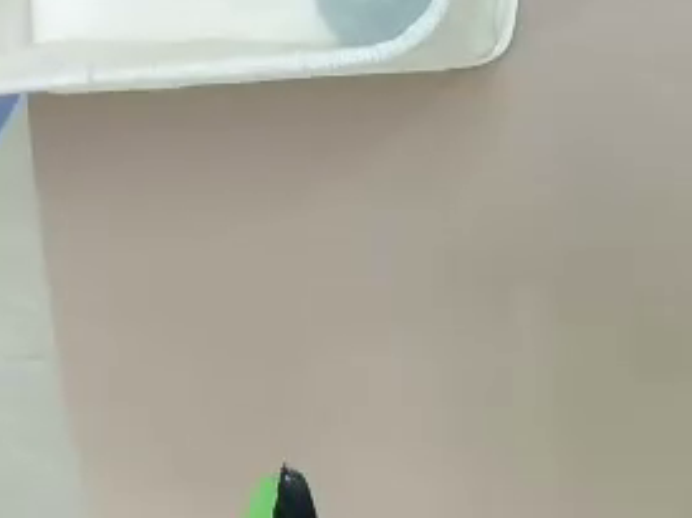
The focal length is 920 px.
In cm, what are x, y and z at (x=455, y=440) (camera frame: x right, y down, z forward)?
(5.6, 9.4, 46.6)

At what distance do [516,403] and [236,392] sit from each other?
153 mm

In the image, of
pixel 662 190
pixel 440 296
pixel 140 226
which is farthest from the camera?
pixel 140 226

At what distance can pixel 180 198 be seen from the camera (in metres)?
0.49

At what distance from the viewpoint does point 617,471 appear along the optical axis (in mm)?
442

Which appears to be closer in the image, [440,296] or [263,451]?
[440,296]

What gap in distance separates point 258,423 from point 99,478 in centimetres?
12.2

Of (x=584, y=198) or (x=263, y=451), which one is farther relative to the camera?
(x=263, y=451)

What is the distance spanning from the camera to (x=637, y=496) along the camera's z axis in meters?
0.44

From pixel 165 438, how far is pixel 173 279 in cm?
9.6

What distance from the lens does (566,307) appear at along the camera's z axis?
43.4 centimetres

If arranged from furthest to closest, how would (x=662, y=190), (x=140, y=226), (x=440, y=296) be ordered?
(x=140, y=226) > (x=440, y=296) > (x=662, y=190)

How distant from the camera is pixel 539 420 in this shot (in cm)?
45.0

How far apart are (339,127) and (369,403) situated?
14.3 centimetres

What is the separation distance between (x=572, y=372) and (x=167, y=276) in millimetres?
222

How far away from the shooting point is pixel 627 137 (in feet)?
1.34

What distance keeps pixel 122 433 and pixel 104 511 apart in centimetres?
5.9

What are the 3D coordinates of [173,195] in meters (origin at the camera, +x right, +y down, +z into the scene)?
(-0.094, -0.033, 0.488)

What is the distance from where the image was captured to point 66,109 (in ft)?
1.64

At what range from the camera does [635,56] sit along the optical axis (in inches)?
15.80

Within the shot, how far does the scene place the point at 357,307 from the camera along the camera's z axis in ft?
1.53

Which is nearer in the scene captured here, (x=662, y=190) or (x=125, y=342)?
(x=662, y=190)

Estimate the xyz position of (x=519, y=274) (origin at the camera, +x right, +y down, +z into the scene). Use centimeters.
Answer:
(8.4, 0.8, 43.9)
